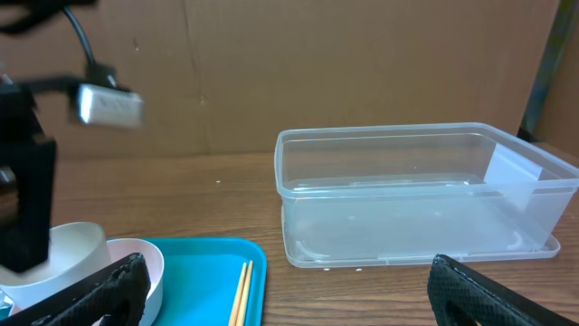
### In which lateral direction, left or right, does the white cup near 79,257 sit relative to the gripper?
left

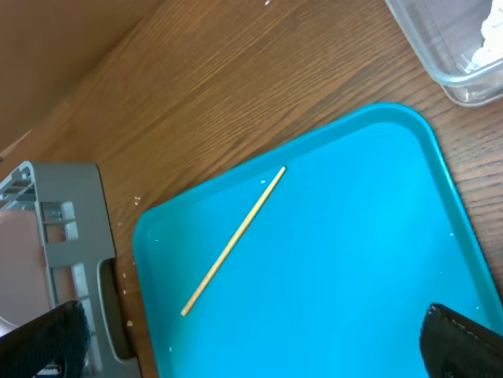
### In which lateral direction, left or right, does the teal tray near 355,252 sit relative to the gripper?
right

